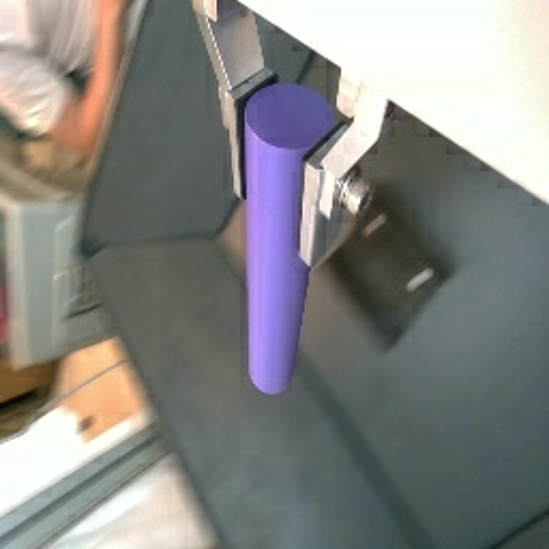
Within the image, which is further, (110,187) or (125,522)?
(110,187)

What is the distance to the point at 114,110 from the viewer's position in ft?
1.610

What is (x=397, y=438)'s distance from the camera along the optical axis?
453 mm

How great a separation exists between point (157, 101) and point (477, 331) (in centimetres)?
48.2

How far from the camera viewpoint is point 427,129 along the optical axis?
40.1 cm

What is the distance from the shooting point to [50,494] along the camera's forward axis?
1.355 feet

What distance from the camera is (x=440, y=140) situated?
395 millimetres

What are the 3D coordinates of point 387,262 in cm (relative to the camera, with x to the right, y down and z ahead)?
(15.4, -1.1, 43.4)

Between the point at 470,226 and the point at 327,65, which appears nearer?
the point at 470,226

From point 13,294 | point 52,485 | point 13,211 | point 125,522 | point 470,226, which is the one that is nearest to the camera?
point 470,226

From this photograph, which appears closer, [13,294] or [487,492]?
[487,492]

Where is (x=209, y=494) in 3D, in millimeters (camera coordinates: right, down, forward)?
(-82, 228, 460)

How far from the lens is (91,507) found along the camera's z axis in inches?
17.53

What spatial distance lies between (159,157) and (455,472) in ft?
1.740

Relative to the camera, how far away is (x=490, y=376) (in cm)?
38.9

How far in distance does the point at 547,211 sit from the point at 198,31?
1.460 feet

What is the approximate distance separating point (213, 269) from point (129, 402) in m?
1.410

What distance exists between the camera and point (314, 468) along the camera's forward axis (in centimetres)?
46.9

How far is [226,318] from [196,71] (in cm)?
27.9

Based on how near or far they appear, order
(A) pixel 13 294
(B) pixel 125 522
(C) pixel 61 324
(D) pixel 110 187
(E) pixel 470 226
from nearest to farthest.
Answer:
1. (E) pixel 470 226
2. (B) pixel 125 522
3. (D) pixel 110 187
4. (A) pixel 13 294
5. (C) pixel 61 324

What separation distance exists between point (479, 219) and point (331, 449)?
0.971ft

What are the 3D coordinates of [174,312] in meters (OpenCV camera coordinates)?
(-0.152, 0.046, 0.545)

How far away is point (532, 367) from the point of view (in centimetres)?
36.6
